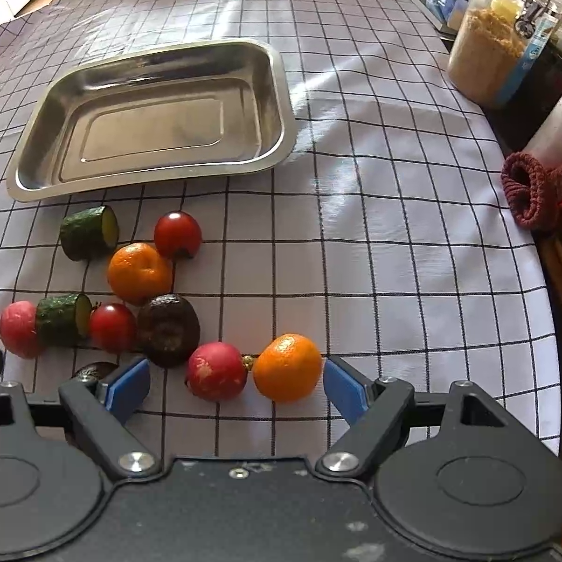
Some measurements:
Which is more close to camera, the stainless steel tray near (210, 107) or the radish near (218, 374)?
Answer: the radish
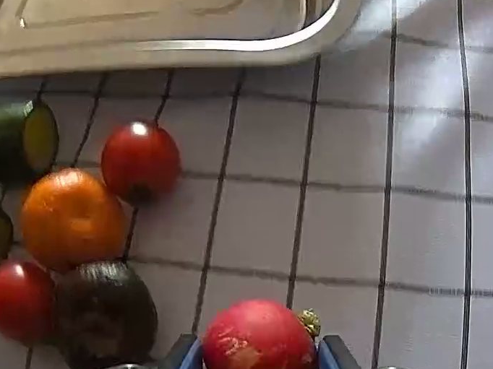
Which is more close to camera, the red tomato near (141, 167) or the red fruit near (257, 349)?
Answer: the red fruit
